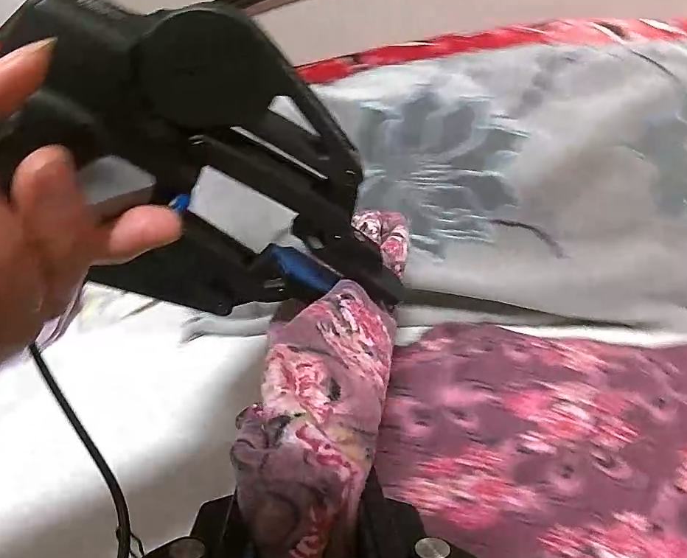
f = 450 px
Tell me if the spot at 450,391 is nearer to the camera than 0.1 m. Format: JSON Answer: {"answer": false}
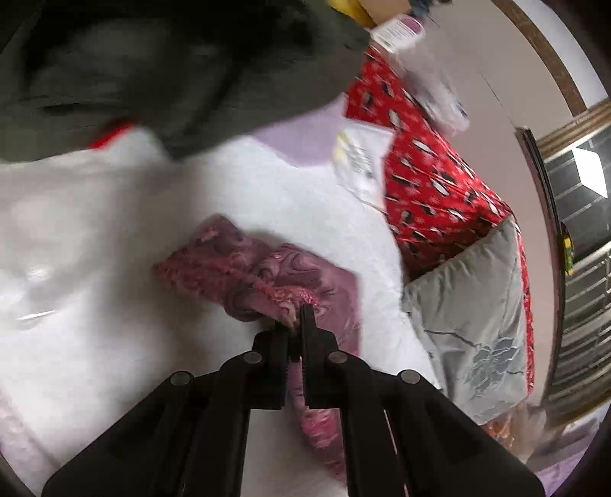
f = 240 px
Tell me if the spot at 312,220 is nearer to the camera than 0.2 m. Format: JSON Answer: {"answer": false}
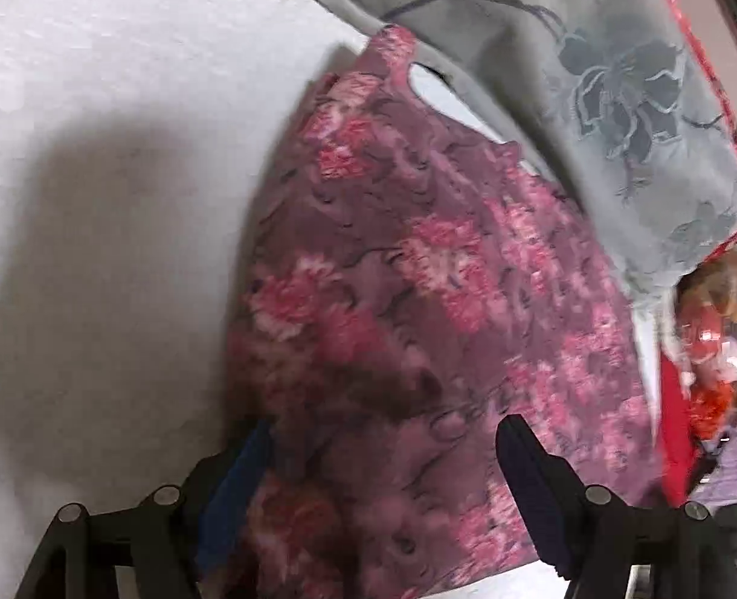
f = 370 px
Tell me if the spot at 86,403 is nearer to the camera than 0.07 m. Format: JSON Answer: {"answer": false}
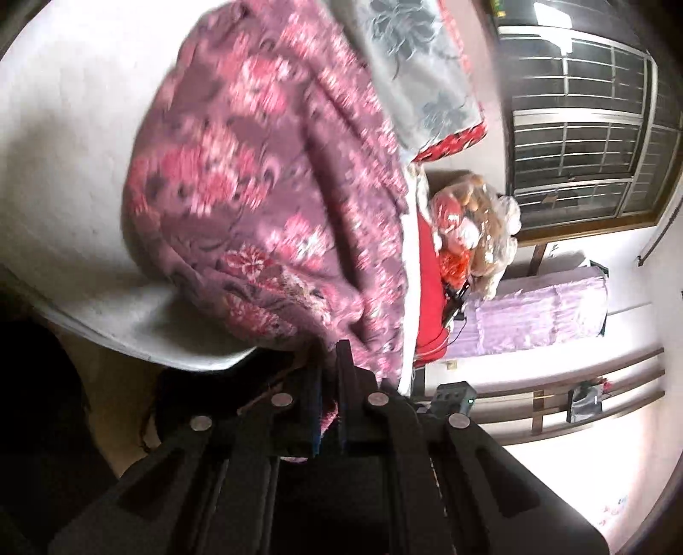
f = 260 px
Tell me if the spot at 201,226 is nearer to the camera than 0.31 m. Format: JSON Answer: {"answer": true}
